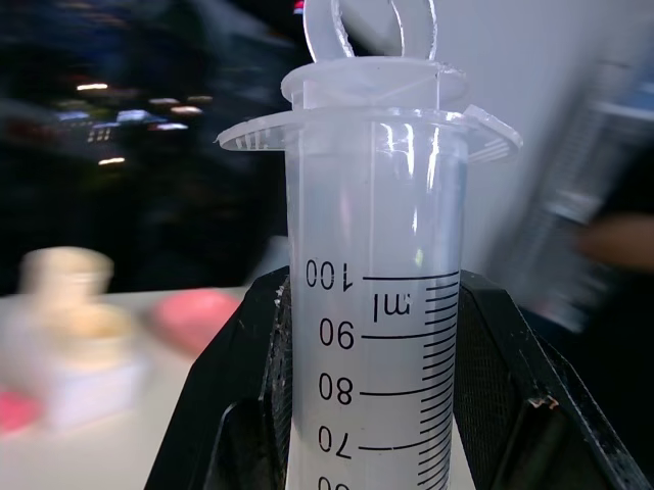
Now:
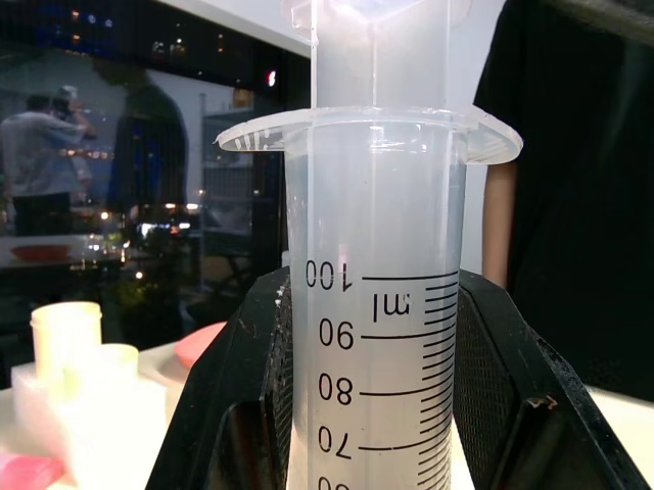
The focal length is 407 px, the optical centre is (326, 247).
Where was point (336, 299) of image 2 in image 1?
moved
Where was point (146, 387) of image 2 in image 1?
[133, 357]
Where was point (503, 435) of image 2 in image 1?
on the gripper
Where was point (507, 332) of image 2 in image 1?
on the gripper
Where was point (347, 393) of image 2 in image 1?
moved
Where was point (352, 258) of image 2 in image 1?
moved
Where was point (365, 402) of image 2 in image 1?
moved
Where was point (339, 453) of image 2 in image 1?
moved
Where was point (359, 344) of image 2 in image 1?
moved
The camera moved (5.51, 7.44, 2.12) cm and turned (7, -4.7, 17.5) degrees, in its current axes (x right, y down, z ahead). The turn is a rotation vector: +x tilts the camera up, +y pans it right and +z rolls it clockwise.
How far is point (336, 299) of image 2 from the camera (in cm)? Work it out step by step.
Same point in image 1: it moved, so can't triangulate
Estimated depth ≈ 7.3 cm
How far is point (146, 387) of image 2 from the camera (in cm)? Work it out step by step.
Same point in image 1: (133, 357)
Lens distortion: small
With the camera's turn undone = (133, 357) rotated by (-7, 4.7, -17.5) degrees = (213, 457)
Disparity in y = 457 - 387 = 70 px
Pixels from centre = 457 - 247 = 210 px
Depth = (focal length × move down - pixels from centre × move ahead) / disparity = (407 × 7.44 - 210 × 2.12) / 70 = (3028.08 - 445.2) / 70 = 2582.88 / 70 = 36.9 cm
